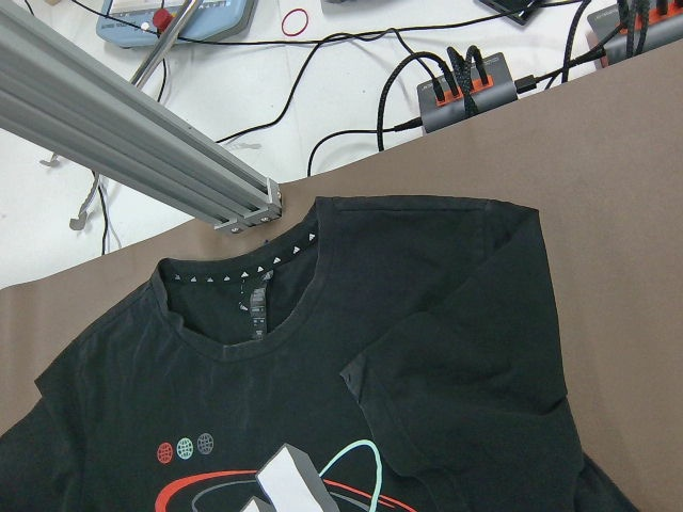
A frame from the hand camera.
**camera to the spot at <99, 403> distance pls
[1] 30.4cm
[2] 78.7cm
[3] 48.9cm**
[3] 48.9cm

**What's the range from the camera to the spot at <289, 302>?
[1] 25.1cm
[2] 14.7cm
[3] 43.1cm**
[3] 43.1cm

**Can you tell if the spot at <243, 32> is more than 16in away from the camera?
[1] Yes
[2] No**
[1] Yes

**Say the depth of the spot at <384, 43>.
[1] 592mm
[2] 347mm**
[1] 592mm

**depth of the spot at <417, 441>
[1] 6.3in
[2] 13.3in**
[2] 13.3in

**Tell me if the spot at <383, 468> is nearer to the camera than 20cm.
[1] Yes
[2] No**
[2] No

